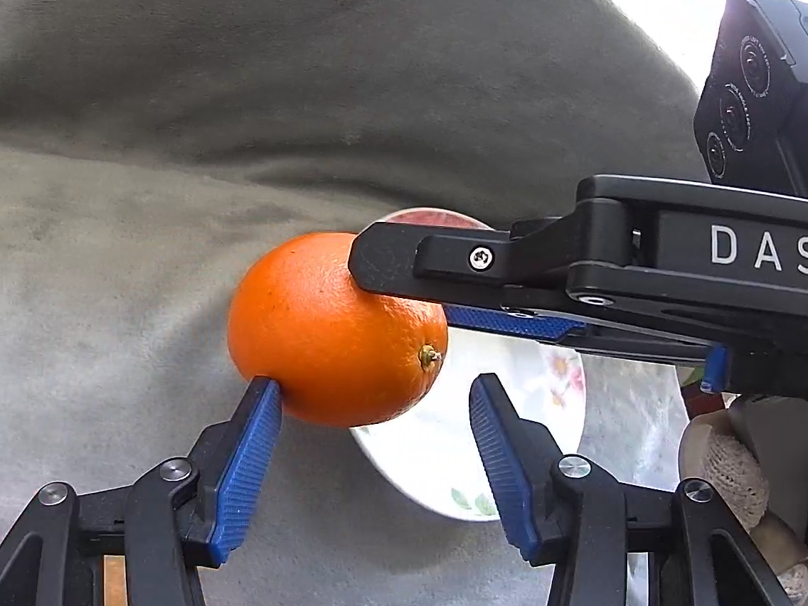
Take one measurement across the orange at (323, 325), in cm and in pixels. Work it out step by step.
Actual size ≈ 6.7 cm
Endpoints: (252, 268), (416, 401)
Size in pixels = √((416 − 252)² + (401 − 268)²) = 211 px
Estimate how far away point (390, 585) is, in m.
0.173
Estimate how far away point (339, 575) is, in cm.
16.6
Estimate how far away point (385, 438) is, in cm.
18.9
